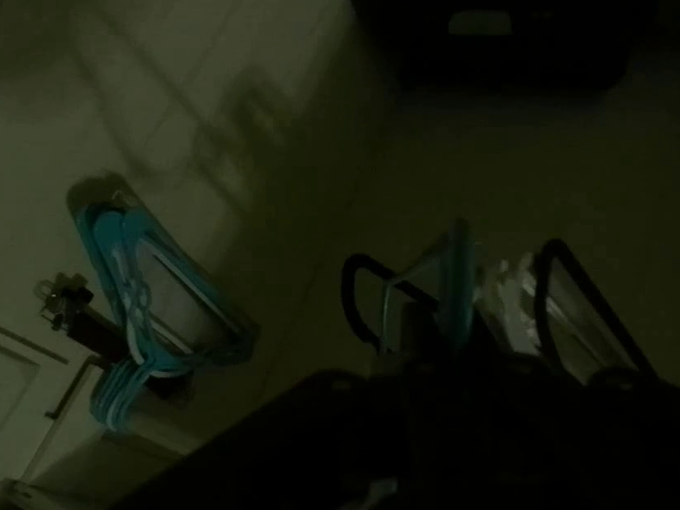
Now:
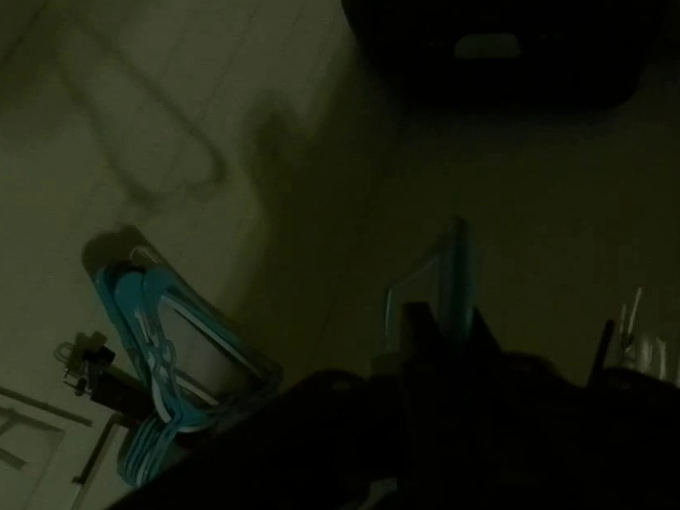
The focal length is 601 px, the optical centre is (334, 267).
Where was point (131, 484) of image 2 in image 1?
[102, 422]
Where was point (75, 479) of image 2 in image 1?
[48, 414]
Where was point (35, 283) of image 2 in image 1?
[18, 218]
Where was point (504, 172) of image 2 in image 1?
[490, 151]
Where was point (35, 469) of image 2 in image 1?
[10, 398]
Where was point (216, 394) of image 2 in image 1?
[191, 343]
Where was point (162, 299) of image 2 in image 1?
[140, 241]
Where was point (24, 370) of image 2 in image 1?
[3, 301]
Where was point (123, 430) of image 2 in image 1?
[98, 370]
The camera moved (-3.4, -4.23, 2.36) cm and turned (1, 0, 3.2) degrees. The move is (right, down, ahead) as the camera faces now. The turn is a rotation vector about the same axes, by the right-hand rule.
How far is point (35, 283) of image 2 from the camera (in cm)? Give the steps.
Match in image 1: (18, 218)
Lens distortion: small
With the camera's turn undone = (18, 218) rotated by (-1, 0, -3.2) degrees = (16, 246)
Shift in y = 246 - 283 = -37 px
Pixels from centre = 246 - 267 = -21 px
Depth = (focal length * move down - pixels from centre * move ahead) / shift = (601 * (-4.23) - (-21) * 2.36) / (-37) = (-2542.23 - (-49.56)) / (-37) = -2492.67 / (-37) = 67.4 cm
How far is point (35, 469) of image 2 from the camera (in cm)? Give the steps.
Match in image 1: (10, 398)
Lens distortion: small
With the camera's turn undone = (10, 398) rotated by (-1, 0, -3.2) degrees = (17, 427)
Shift in y = 427 - 469 = -42 px
Pixels from centre = 427 - 267 = 160 px
Depth = (focal length * move down - pixels from centre * move ahead) / shift = (601 * (-4.23) - 160 * 2.36) / (-42) = (-2542.23 - 377.6) / (-42) = -2919.83 / (-42) = 69.5 cm
